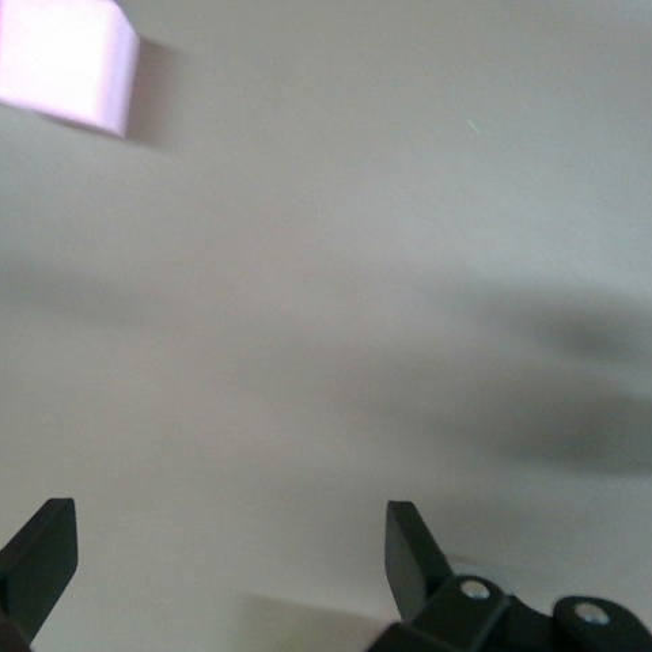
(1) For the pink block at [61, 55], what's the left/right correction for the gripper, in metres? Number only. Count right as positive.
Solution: -0.099
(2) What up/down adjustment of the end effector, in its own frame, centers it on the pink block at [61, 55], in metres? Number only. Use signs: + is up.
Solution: 0.201
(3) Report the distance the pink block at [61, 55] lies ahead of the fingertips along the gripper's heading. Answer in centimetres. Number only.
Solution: 13.6
